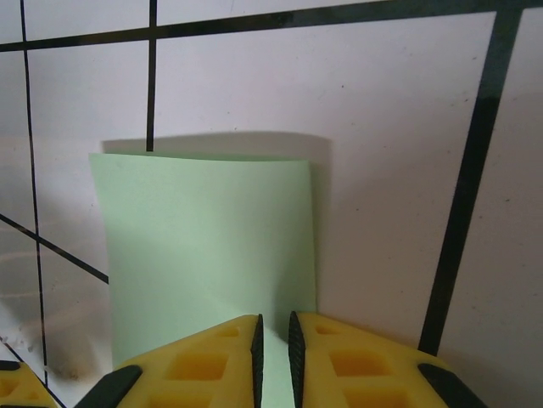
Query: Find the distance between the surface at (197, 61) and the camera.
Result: approximately 10.1 centimeters
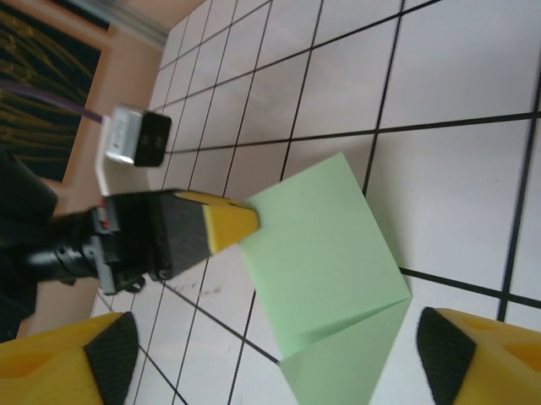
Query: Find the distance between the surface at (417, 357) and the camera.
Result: approximately 19.8 centimeters
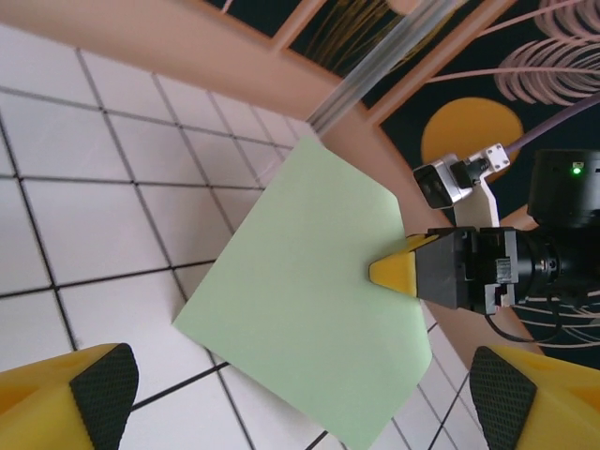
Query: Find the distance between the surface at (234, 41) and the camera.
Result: approximately 57.0 centimeters
